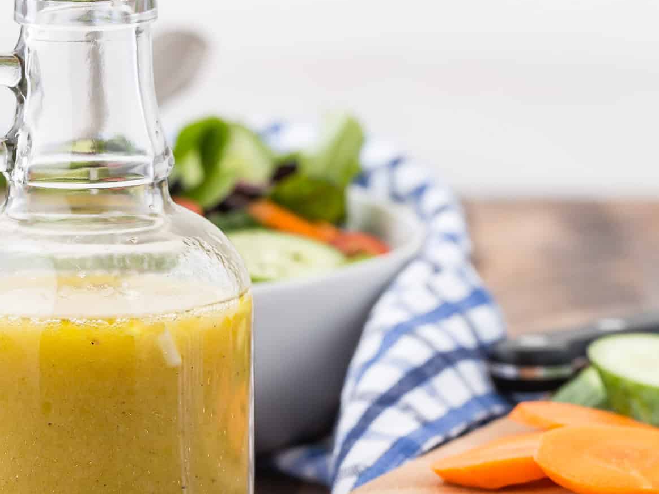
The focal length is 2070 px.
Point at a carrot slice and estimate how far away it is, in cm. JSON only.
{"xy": [568, 416], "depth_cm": 50.3}
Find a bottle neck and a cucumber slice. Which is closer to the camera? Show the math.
Bottle neck: pixel (86, 117), depth ~ 43.0 cm
Cucumber slice: pixel (282, 255), depth ~ 58.2 cm
Depths: 43.0 < 58.2
Closer to the camera: bottle neck
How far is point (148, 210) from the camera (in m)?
0.440
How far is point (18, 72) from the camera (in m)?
0.434
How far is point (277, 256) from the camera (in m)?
0.580
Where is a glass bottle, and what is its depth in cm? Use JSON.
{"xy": [85, 343], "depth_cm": 42.0}
